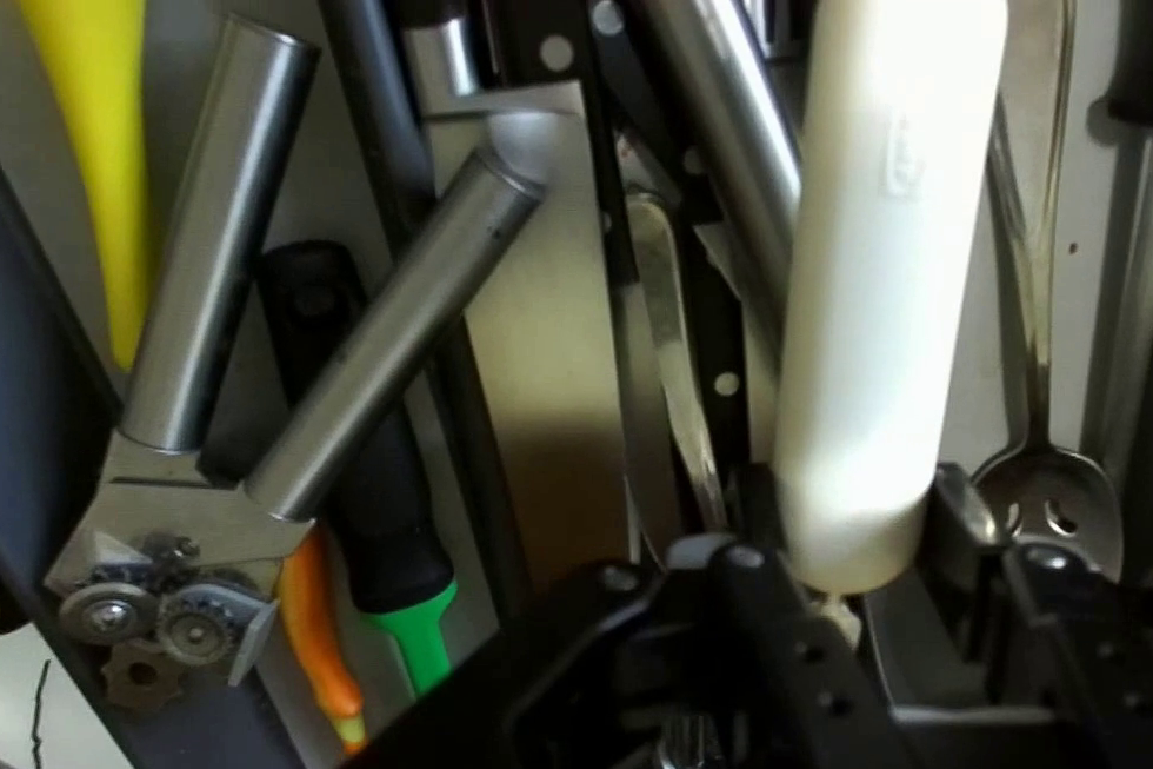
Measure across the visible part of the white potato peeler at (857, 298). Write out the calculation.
Actual size ≈ 2.9 cm
Opposite edges: (786, 290), (961, 310)
Size in pixels = √((961 − 786)² + (310 − 290)²) = 176 px
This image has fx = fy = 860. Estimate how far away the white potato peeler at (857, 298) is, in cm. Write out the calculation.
Distance from the camera = focal length × actual size ÷ size in pixels = 860 × 2.9 ÷ 176 = 14.2 cm
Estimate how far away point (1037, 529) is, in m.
0.301
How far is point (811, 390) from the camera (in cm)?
15.0
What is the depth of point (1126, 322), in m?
0.270
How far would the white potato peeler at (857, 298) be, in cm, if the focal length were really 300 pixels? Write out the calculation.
Distance from the camera = focal length × actual size ÷ size in pixels = 300 × 2.9 ÷ 176 = 4.9 cm
